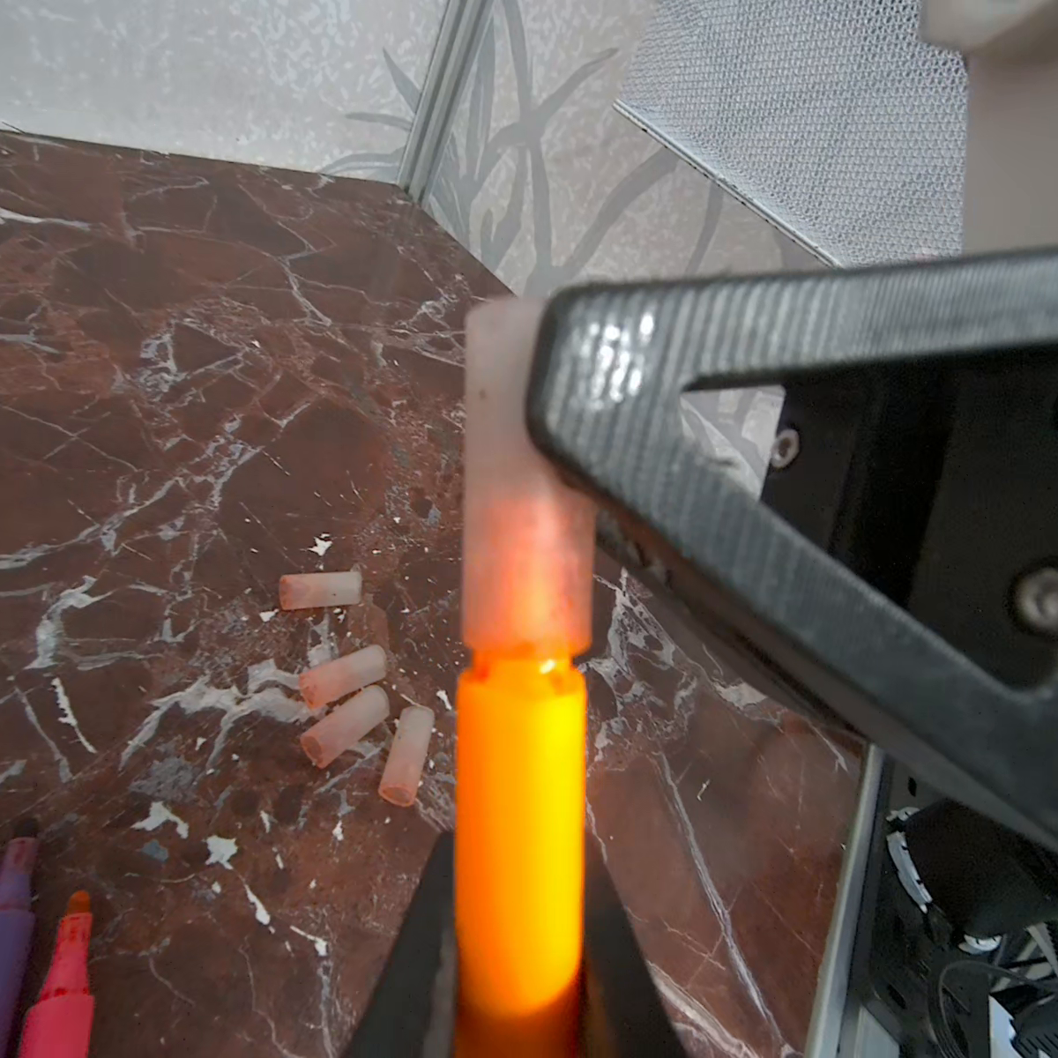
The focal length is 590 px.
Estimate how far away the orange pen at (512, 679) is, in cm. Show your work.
Actual size ≈ 1.3 cm
Opposite edges: (460, 678), (583, 681)
Size in the image = sqrt((583 - 460)^2 + (681 - 678)^2) = 123 px
Distance from the camera = focal length * actual size / size in the image = 590 * 1.3 / 123 = 6.2 cm
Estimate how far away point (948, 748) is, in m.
0.064
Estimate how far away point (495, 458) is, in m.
0.062
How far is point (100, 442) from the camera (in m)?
0.294
